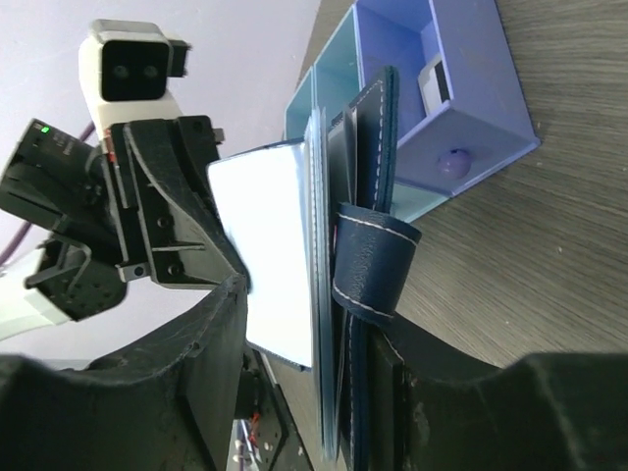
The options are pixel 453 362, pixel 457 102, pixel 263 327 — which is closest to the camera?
pixel 453 362

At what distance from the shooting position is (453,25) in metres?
0.254

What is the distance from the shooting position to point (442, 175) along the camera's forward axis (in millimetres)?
283

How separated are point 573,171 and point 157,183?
0.229 m

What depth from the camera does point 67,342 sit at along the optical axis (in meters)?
0.773

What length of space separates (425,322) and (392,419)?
263 mm

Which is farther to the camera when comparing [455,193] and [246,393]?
[246,393]

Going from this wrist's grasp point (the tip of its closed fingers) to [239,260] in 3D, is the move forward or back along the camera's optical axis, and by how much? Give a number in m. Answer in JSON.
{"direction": "forward", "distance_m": 0.061}

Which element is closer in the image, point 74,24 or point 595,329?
point 595,329

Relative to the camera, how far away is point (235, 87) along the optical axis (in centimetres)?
70.0

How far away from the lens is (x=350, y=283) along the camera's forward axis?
0.099 m

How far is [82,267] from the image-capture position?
334 mm

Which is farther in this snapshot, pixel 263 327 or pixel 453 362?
pixel 263 327

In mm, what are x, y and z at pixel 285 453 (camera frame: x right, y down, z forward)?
(-33, 249, 480)

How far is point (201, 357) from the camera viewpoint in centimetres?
7.8

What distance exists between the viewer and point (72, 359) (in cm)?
79.1

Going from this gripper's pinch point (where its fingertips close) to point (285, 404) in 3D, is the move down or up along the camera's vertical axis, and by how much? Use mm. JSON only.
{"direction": "down", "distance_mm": 187}

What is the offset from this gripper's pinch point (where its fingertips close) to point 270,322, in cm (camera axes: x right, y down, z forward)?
(-1.4, 2.3, 4.9)

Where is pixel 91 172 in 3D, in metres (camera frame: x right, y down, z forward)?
(-0.162, -0.046, 0.304)

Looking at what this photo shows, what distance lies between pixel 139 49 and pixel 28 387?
25.6cm

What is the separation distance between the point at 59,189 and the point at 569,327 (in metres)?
0.333

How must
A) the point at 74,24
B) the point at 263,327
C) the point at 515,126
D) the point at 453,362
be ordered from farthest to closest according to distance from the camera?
the point at 74,24, the point at 515,126, the point at 263,327, the point at 453,362

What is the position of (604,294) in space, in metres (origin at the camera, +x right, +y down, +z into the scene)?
(0.142, 0.029, 0.209)

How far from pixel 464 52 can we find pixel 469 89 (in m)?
0.029

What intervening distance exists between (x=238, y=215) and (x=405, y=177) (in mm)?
134

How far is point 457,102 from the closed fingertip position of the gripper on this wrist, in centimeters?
14.2

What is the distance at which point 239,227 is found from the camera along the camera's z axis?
0.201 metres
